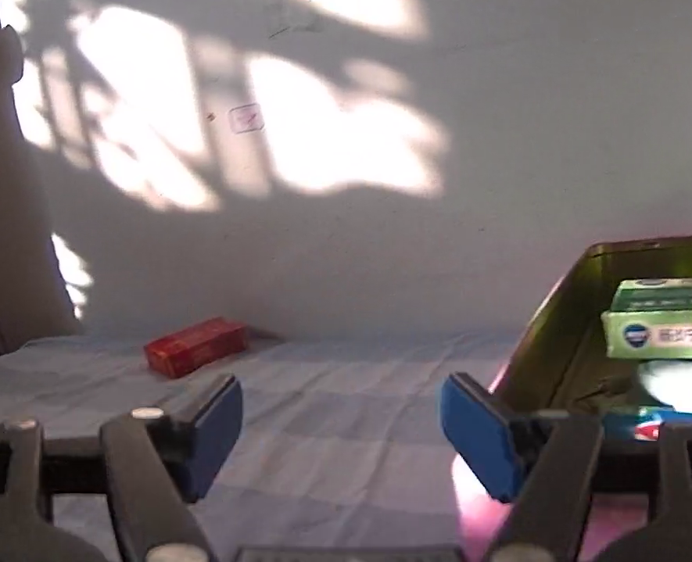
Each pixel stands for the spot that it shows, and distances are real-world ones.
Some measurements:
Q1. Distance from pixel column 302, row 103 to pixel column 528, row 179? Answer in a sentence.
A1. The vector from pixel column 528, row 179 to pixel column 302, row 103 has a length of 8.1 in.

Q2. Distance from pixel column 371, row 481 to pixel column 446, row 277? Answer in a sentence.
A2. The vector from pixel column 446, row 277 to pixel column 371, row 481 has a length of 9.3 in.

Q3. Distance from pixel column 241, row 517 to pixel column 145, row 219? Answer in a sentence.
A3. The vector from pixel column 145, row 219 to pixel column 241, row 517 has a length of 16.1 in.

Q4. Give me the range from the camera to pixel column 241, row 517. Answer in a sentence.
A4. The z-distance from the camera to pixel column 241, row 517 is 11.4 in.

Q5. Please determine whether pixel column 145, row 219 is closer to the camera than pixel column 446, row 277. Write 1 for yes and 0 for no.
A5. 0

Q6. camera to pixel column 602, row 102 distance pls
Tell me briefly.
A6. Pixel column 602, row 102 sits 15.7 in from the camera.

